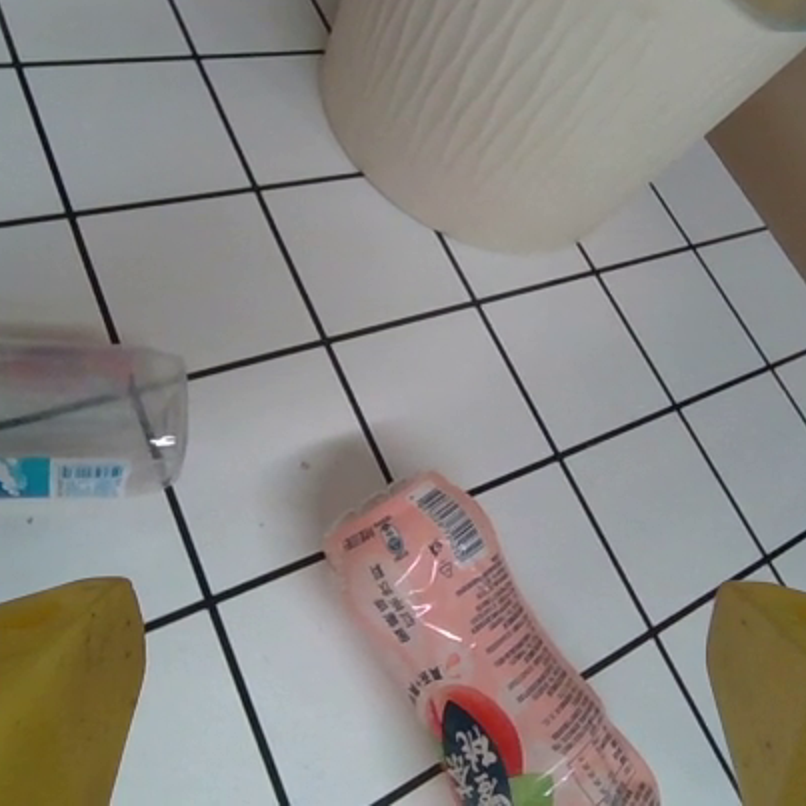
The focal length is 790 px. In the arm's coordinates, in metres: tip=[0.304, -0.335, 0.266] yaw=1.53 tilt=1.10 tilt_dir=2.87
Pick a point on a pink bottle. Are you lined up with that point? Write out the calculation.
Pink bottle: at (527, 737)
Spot straight below the gripper: (139, 772)
Offset right in the image ≈ 0.127 m
Offset up in the image ≈ 0.012 m
Image right, in the arm's axes = (cos(yaw), sin(yaw)) = (cos(1.53), sin(1.53)) = (0.041, 0.999)
Image up, in the arm's axes = (-sin(yaw), cos(yaw)) = (-0.999, 0.041)
Move = offset right * image right + offset up * image up = 0.127 * (0.041, 0.999) + 0.012 * (-0.999, 0.041) = (-0.007, 0.127) m
New position = tip + move = (0.304, -0.335) + (-0.007, 0.127) = (0.297, -0.208) m
Length of the move = sqrt((-0.007)^2 + 0.127^2) = 0.127 m
Lined up (within 0.02 m)? 0.127 >= 0.02, so no
